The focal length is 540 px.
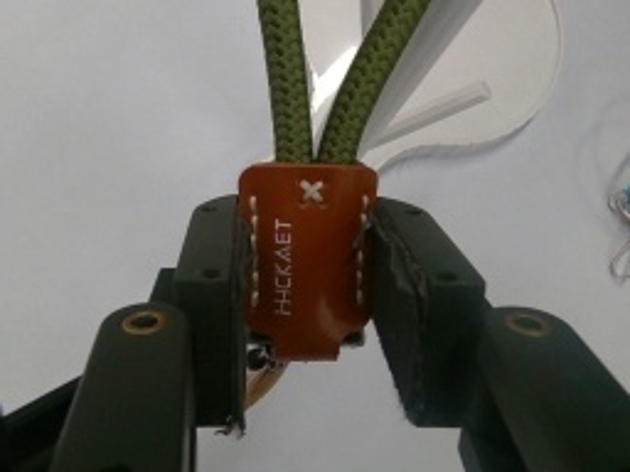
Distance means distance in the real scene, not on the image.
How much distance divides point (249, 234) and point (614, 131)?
12.63 inches

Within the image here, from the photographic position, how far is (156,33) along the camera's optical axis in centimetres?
29.1

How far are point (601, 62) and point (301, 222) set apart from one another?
33.4 cm

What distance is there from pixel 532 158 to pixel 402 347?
27.3 centimetres

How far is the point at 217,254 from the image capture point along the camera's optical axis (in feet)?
0.275

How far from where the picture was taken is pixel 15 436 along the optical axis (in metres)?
0.064

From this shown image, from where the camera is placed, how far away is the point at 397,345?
0.291 ft

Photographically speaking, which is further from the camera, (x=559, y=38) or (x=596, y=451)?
(x=559, y=38)

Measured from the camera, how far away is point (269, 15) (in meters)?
0.098

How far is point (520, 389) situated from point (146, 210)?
0.232m

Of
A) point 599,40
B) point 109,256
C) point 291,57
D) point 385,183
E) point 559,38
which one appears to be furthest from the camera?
point 599,40

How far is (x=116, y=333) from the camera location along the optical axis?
71mm

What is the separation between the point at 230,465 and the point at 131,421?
211 millimetres

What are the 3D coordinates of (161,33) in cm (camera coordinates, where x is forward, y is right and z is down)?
(29.1, -8.5, -11.2)

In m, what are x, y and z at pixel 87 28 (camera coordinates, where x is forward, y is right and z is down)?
(0.282, -0.123, -0.113)

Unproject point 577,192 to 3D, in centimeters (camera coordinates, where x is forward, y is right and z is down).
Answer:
(32.8, 15.4, -2.5)

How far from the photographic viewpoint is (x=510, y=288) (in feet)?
0.993

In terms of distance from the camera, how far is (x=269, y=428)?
0.255m

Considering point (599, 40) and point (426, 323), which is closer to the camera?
point (426, 323)

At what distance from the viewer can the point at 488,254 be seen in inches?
12.00

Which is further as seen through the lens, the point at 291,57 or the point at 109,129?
the point at 109,129

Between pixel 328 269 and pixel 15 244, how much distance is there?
20.9 cm

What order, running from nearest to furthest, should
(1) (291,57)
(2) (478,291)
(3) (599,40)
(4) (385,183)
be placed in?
1. (2) (478,291)
2. (1) (291,57)
3. (4) (385,183)
4. (3) (599,40)
